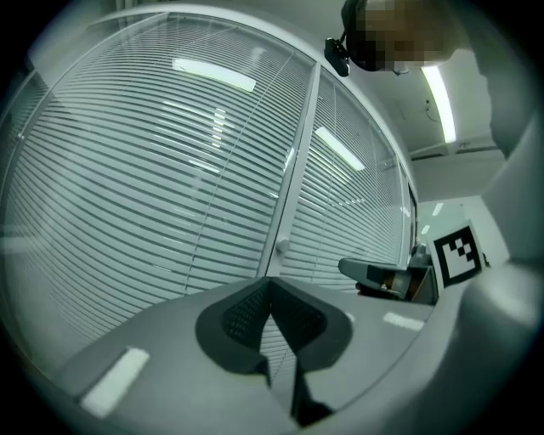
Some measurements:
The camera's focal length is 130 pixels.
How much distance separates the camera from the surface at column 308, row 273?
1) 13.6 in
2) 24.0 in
1
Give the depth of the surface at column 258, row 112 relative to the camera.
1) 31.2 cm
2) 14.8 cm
1
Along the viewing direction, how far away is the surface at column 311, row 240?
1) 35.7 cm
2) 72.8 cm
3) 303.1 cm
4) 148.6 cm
1
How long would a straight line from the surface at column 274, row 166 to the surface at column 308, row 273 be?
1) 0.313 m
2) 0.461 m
1
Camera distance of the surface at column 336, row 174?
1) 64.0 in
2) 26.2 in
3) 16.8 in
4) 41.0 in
3
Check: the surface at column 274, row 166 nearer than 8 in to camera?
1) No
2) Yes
1
